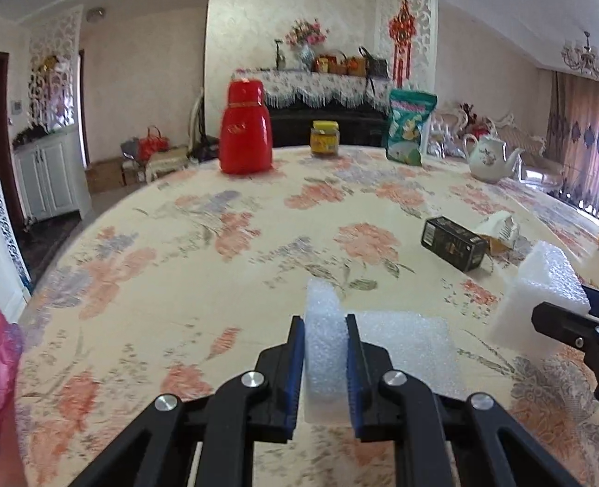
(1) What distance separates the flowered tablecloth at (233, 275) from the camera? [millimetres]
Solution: 306 millimetres
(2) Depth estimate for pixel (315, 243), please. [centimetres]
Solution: 37.4 centimetres
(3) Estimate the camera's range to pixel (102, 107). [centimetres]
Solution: 293.7 centimetres
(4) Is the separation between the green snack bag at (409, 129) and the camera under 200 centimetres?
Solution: yes
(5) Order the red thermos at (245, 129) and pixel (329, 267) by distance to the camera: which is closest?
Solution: pixel (329, 267)
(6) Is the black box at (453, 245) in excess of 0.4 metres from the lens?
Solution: no
